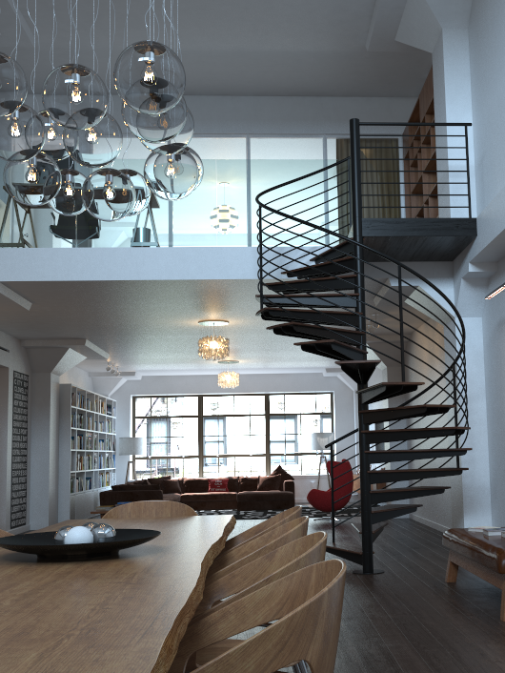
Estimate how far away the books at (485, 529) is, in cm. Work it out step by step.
Opposite edges: (465, 528), (500, 530)
Real span ≈ 28.1 cm
Span in pixels = √((500 − 465)² + (530 − 528)²) = 35 px
Focal length ≈ 840 px
Distance = focal length × real span / span in pixels = 840 × 28.1 / 35 = 674.4 cm
